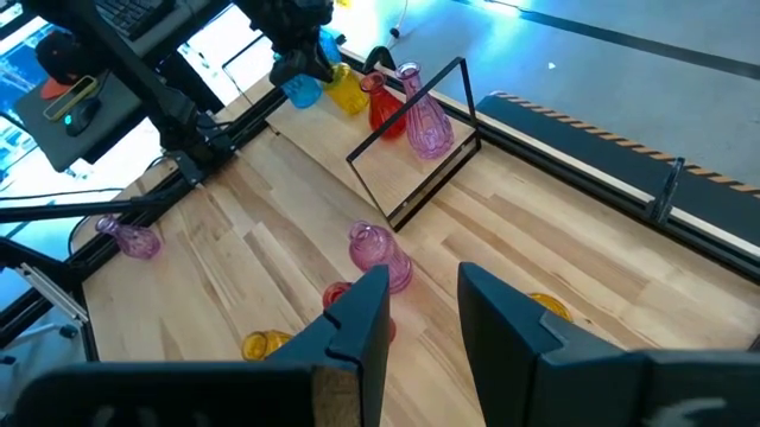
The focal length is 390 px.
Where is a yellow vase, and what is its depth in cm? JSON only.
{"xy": [344, 93], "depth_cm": 66.4}
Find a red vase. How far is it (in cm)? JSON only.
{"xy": [384, 99], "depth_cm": 59.6}
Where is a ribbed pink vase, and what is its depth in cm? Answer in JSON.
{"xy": [373, 248], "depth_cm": 47.5}
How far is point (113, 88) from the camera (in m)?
1.063
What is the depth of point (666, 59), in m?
1.661
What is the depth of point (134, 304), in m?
0.700
